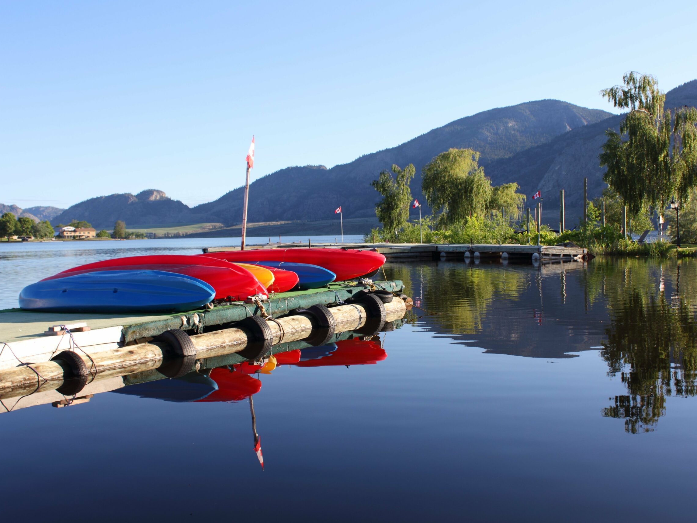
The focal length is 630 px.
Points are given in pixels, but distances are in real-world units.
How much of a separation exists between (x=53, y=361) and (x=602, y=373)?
756 centimetres

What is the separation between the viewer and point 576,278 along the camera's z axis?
24.7 m

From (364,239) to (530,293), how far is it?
139ft

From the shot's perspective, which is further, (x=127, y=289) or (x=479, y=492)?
(x=127, y=289)

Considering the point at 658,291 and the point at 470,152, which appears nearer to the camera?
the point at 658,291

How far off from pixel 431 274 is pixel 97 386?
2231cm

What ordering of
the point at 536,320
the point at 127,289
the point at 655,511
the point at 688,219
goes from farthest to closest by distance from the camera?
1. the point at 688,219
2. the point at 536,320
3. the point at 127,289
4. the point at 655,511

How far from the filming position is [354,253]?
18.8 m

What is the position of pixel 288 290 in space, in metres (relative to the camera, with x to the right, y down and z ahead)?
(-1.54, 0.73, 15.94)

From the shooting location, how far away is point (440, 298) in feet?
63.4

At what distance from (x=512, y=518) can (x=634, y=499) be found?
1.01 meters

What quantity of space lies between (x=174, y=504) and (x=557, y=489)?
9.71 ft

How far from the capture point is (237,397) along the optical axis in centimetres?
796

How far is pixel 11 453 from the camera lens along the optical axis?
6.02 metres

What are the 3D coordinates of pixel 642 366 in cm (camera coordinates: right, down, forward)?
(430, 154, 910)

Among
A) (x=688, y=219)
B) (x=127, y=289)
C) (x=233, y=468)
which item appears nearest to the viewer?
(x=233, y=468)

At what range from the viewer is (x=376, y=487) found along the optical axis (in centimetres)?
496

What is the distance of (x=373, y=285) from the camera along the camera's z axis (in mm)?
17180

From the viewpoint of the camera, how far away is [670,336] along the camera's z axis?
11.5 metres

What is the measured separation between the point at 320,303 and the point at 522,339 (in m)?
5.18

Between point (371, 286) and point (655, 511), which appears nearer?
point (655, 511)

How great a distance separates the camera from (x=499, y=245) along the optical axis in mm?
39698

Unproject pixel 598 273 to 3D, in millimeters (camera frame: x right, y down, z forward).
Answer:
(10630, 531, 26513)
